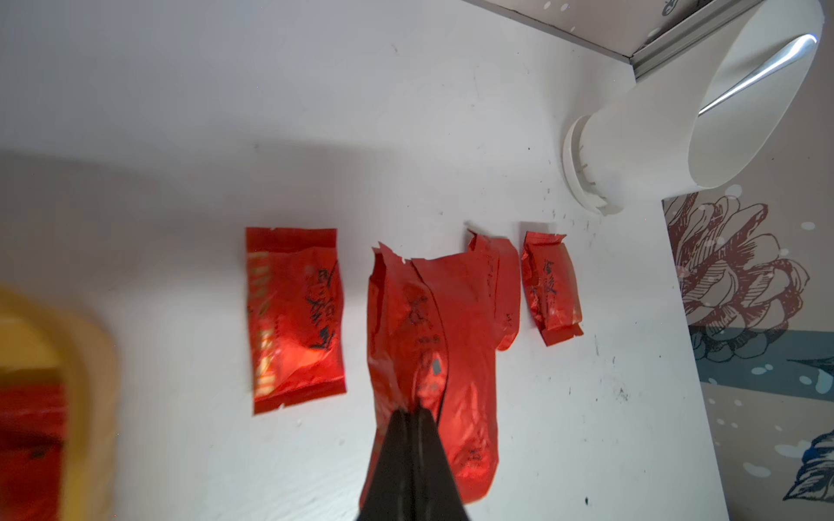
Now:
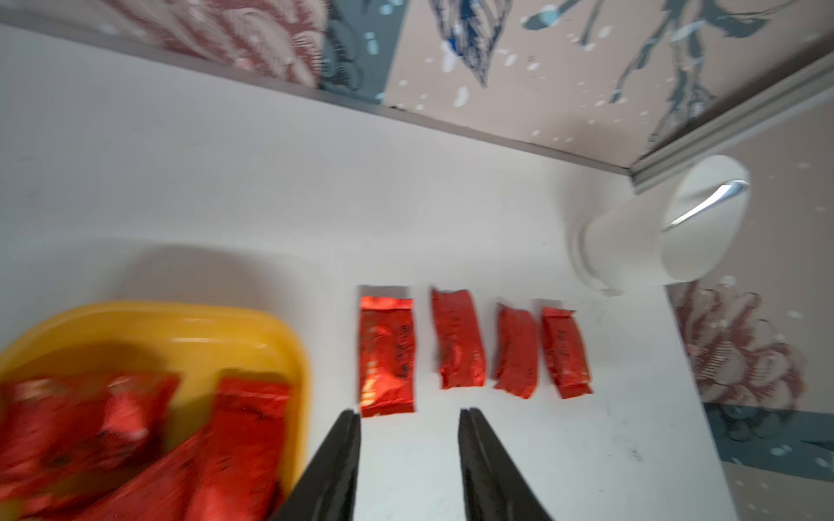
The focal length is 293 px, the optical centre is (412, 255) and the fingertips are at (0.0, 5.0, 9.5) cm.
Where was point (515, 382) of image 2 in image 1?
[490, 333]
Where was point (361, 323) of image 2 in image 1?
[248, 272]
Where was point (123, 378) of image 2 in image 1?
out of view
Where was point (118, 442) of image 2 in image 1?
out of view
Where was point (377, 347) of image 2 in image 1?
[275, 307]
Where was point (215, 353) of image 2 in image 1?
out of view
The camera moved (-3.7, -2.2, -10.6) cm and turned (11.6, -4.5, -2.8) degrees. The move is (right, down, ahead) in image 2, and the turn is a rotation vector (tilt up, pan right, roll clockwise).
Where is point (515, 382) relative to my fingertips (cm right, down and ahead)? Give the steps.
Same point in image 1: (490, 333)
Lens distortion: small, but non-square pixels can throw off triangulation
Depth by eye ~ 32.5 cm
Right of the camera ~ 11.5 cm
Down from the camera ~ 13.2 cm
From the fingertips = (right, down, depth) - fingertips = (11.5, 13.2, 32.5) - (0.0, 5.0, 9.5) = (11.5, 8.2, 23.0) cm
Between the fingers? no
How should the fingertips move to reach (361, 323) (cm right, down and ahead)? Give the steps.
Same point in image 1: (248, 272)
Lens distortion: small
With the camera's turn undone = (248, 272) rotated by (-11.6, 4.5, 2.8) degrees = (271, 324)
Disparity in x = 271 - 361 = -90 px
Pixels from centre = 271 - 412 = -141 px
Depth = (focal length * move right - pixels from centre * move ahead) / disparity = (293 * (-3.7) - (-141) * (-10.6)) / (-90) = (-1084.1 - 1494.6) / (-90) = -2578.7 / (-90) = 28.7 cm
Right of the camera ~ -5.0 cm
Down from the camera ~ 6.2 cm
From the fingertips = (right, down, depth) - fingertips = (-5.0, 6.2, 28.7) - (0.0, 5.0, 9.5) = (-5.0, 1.2, 19.2) cm
Between the fingers? no
